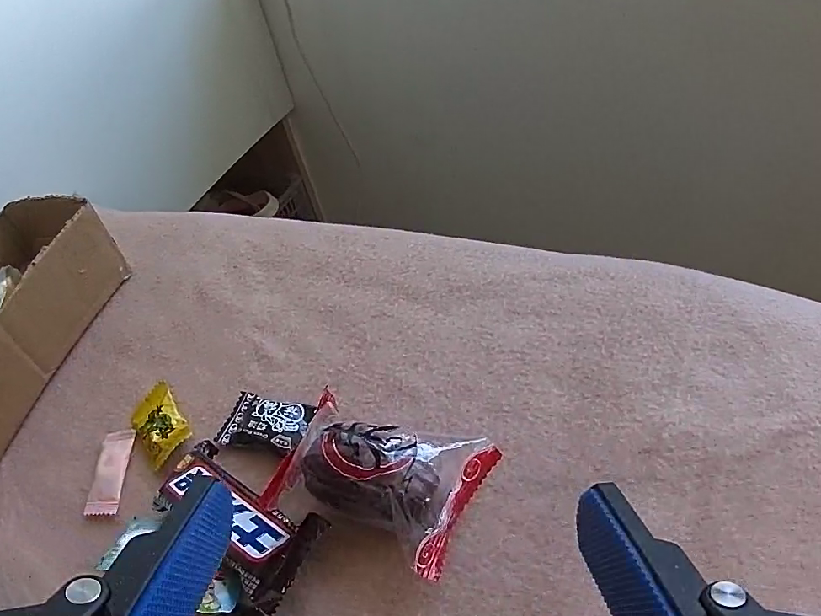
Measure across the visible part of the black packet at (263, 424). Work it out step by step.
Physical size ≈ 2.4 cm
Endpoints: (258, 451), (269, 398)
Size in pixels = sqrt((269 - 258)^2 + (451 - 398)^2) = 54 px
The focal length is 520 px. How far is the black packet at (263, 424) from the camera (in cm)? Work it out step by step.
Distance from the camera = focal length * physical size / size in pixels = 520 * 2.4 / 54 = 23.1 cm
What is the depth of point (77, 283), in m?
0.280
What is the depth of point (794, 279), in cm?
56.9
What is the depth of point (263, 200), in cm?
79.4
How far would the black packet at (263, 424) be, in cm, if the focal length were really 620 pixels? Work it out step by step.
Distance from the camera = focal length * physical size / size in pixels = 620 * 2.4 / 54 = 27.6 cm
